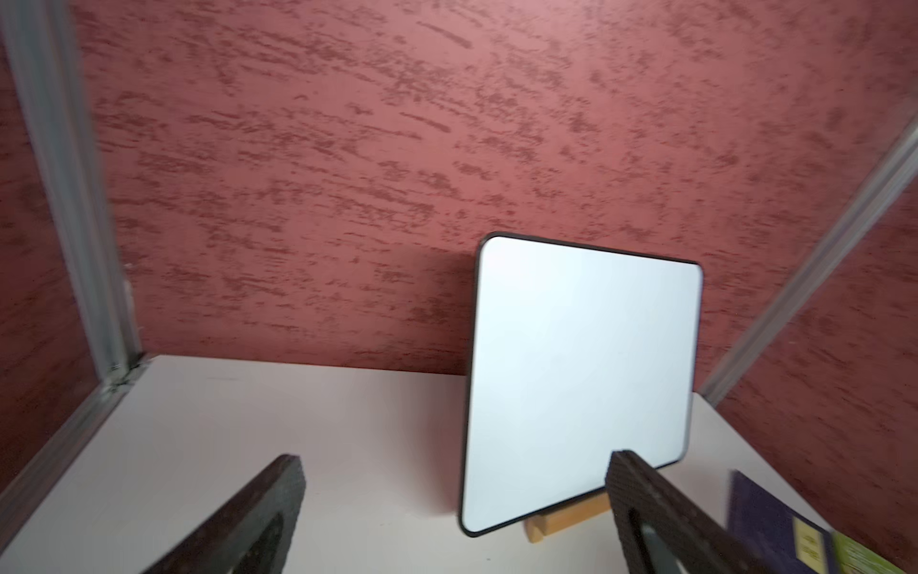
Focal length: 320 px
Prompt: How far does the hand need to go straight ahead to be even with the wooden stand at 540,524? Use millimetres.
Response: 155mm in the pointing direction.

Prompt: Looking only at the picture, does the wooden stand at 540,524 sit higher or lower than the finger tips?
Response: In the picture, the wooden stand at 540,524 appears lower than the finger tips.

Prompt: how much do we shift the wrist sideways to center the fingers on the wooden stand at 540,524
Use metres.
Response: My estimate is 0.099m right.

